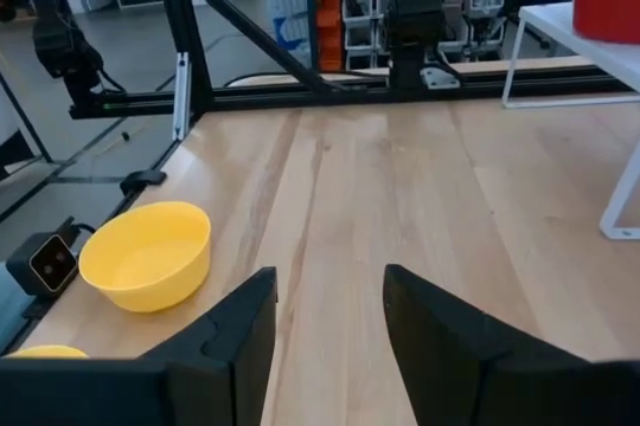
[INFO] viewer distance to the bowl located at [144, 255]: 39.4 cm
[INFO] the bowl located at [144, 255] aperture needed: 11.5 cm
